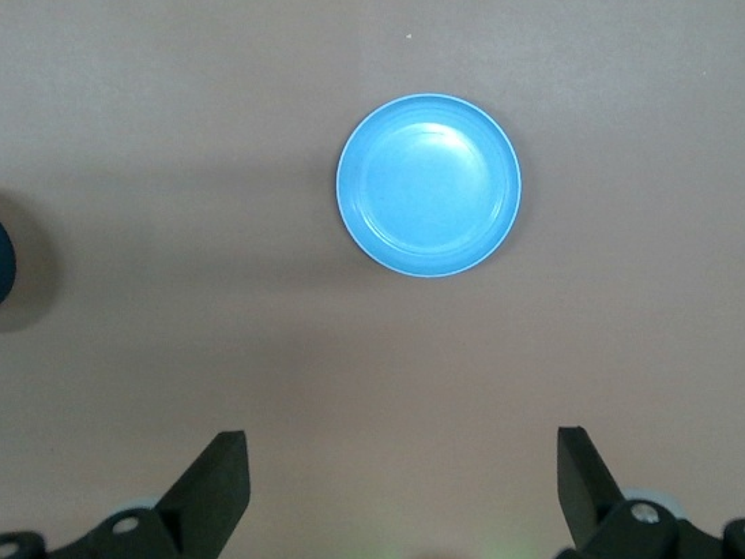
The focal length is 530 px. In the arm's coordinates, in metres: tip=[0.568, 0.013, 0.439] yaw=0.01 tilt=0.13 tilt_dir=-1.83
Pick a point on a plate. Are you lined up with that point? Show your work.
Plate: at (429, 184)
Going straight down, the gripper lands at: (436, 207)
Error right in the picture ≈ -0.008 m
Error up in the picture ≈ 0.025 m
Picture right, in the arm's axes = (cos(yaw), sin(yaw)) = (cos(0.01), sin(0.01)) = (1.000, 0.010)
Picture up, in the arm's axes = (-sin(yaw), cos(yaw)) = (-0.010, 1.000)
Move = error right × picture right + error up × picture up = -0.008 × (1.000, 0.010) + 0.025 × (-0.010, 1.000) = (-0.008, 0.025) m
New position = tip + move = (0.568, 0.013) + (-0.008, 0.025) = (0.560, 0.038) m
Distance to move = √((-0.008)² + 0.025²) = 0.026 m
Lined up (within 0.02 m)? 0.026 ≥ 0.02, so no
